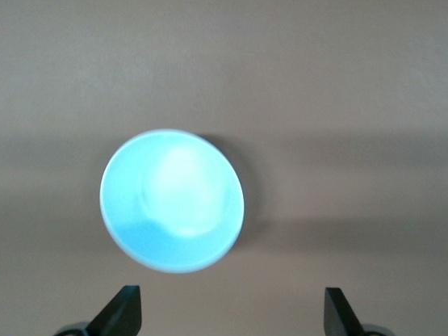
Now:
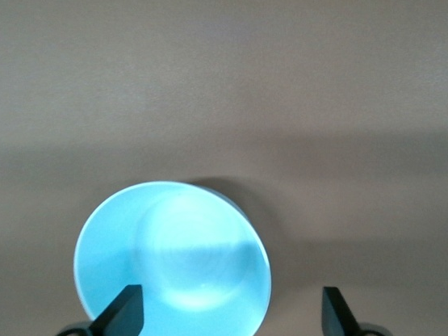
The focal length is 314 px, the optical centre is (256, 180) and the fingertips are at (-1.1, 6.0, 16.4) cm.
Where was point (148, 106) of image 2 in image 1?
[154, 77]
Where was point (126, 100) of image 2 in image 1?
[137, 72]
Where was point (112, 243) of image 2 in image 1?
[125, 184]
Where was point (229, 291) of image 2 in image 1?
[213, 222]
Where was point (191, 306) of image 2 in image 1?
[184, 233]
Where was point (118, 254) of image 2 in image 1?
[129, 193]
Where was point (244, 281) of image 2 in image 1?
[225, 213]
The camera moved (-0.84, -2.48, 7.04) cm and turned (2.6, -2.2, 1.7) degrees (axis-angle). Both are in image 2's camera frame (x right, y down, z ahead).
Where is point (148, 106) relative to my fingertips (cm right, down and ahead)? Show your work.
In image 1: (154, 77)
Lens distortion: small
With the camera's turn undone = (154, 77) rotated by (-2.6, 2.2, -1.7) degrees = (166, 96)
Parallax in x = 166 − 148 = 18 px
Pixels from centre = 166 − 256 = -90 px
Depth = (focal length × move right − pixels from centre × move ahead) / parallax = (314 × (-0.84) − (-90) × 7.04) / 18 = (-263.76 − (-633.6)) / 18 = 369.84 / 18 = 20.5 cm
Right of the camera = (x − centre x) × depth / focal length = (148 − 256) × 20.5 / 314 = -7.1 cm
Down from the camera = (y − centre y) × depth / focal length = (106 − 180) × 20.5 / 314 = -4.8 cm
Offset = (right, down, depth) − fingertips = (-7.1, -4.8, 20.5) − (-1.1, 6.0, 16.4) = (-6.0, -10.8, 4.1) cm
Between the fingers? no
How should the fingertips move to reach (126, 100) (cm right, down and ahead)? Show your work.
In image 1: (137, 72)
Lens distortion: small
With the camera's turn undone = (137, 72) rotated by (-2.6, 2.2, -1.7) degrees = (149, 92)
Parallax in x = 149 − 126 = 23 px
Pixels from centre = 149 − 256 = -107 px
Depth = (focal length × move right − pixels from centre × move ahead) / parallax = (314 × (-0.84) − (-107) × 7.04) / 23 = (-263.76 − (-753.28)) / 23 = 489.52 / 23 = 21.3 cm
Right of the camera = (x − centre x) × depth / focal length = (126 − 256) × 21.3 / 314 = -8.8 cm
Down from the camera = (y − centre y) × depth / focal length = (100 − 180) × 21.3 / 314 = -5.4 cm
Offset = (right, down, depth) − fingertips = (-8.8, -5.4, 21.3) − (-1.1, 6.0, 16.4) = (-7.7, -11.4, 4.9) cm
Between the fingers? no
